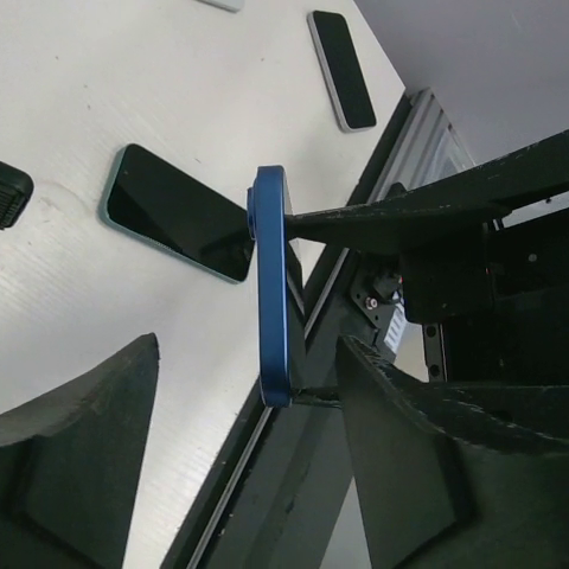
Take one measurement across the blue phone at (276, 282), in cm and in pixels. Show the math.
Actual size ≈ 6.8 cm
Opposite edges: (268, 166), (286, 406)
Size in the image = √((286 - 268)² + (406 - 166)²) = 241 px
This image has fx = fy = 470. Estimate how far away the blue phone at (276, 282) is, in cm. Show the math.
Depth = focal length · actual size / size in the image = 470 · 6.8 / 241 = 13.3 cm
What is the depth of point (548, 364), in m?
0.188
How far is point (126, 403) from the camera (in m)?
0.114
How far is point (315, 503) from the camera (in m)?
0.457
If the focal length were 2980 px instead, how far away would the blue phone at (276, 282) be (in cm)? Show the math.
Depth = focal length · actual size / size in the image = 2980 · 6.8 / 241 = 84.1 cm
